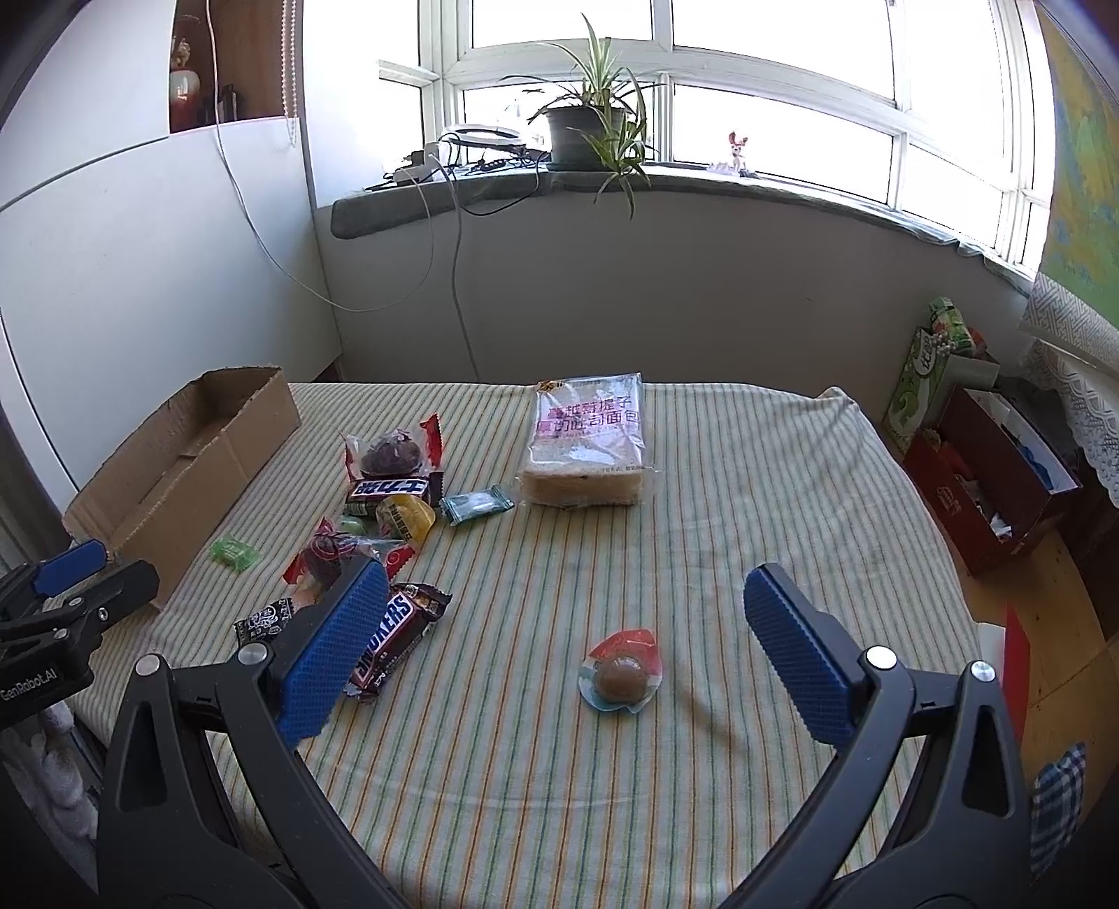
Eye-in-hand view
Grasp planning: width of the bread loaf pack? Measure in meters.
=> 0.08 m
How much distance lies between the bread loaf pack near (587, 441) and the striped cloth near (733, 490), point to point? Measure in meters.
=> 0.11 m
